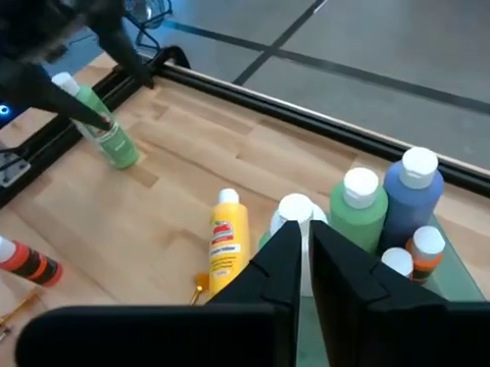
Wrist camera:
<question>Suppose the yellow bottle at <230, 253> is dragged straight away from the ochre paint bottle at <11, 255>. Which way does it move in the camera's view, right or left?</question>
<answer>Right</answer>
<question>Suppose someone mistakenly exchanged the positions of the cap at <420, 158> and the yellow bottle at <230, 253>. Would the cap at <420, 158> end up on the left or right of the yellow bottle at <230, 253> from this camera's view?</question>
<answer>Left</answer>
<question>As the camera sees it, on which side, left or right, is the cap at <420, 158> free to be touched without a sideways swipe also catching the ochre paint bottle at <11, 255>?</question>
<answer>Right</answer>
